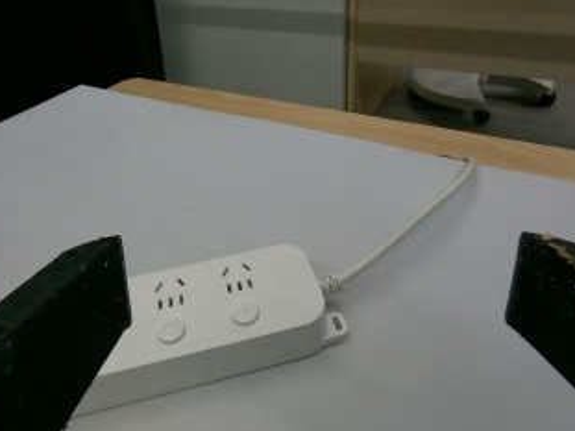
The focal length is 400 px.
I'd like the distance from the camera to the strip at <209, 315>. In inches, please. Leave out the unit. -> 9.0
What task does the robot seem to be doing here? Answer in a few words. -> Reaching toward a power strip
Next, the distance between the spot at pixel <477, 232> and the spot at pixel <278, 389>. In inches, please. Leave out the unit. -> 7.6
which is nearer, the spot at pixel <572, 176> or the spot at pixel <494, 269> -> spot at pixel <494, 269>
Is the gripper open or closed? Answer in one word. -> Open
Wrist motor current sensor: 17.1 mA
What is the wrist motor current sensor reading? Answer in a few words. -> 17.1 mA
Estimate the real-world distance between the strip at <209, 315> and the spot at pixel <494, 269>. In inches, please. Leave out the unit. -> 7.7
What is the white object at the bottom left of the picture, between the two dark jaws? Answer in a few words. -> A power strip
